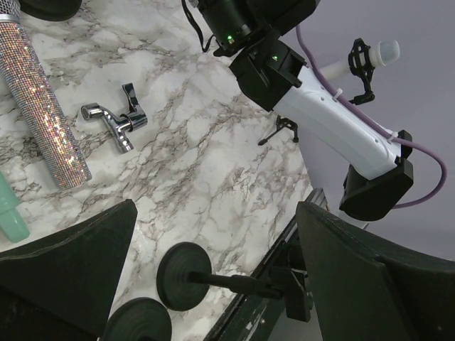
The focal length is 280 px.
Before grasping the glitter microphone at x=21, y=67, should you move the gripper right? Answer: Nope.
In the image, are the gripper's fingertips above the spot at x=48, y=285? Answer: Yep.
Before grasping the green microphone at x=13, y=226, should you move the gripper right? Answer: Nope.
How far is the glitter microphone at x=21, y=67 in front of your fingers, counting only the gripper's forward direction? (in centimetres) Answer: 19.7
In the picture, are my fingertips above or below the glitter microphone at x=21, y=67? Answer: Below.
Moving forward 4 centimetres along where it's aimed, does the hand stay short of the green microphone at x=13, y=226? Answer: Yep.
